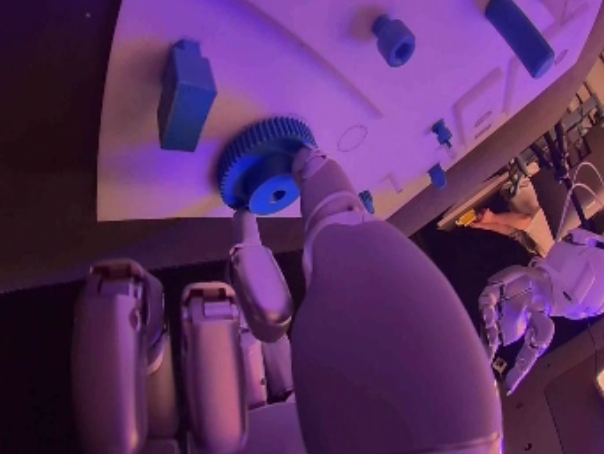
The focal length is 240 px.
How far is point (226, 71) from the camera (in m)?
0.078
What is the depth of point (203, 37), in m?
0.063
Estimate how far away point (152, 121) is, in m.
0.078
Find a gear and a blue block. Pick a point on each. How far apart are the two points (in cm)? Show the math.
Gear: at (264, 165), depth ≈ 11.4 cm
Blue block: at (186, 94), depth ≈ 5.3 cm
Difference in the image plane ≈ 1.1 cm
Depth difference = 11.4 - 5.3 = 6.1 cm
Straight-line distance = sqrt(difference in the image plane^2 + depth difference^2) = sqrt(1.1^2 + 6.1^2) = 6.2 cm
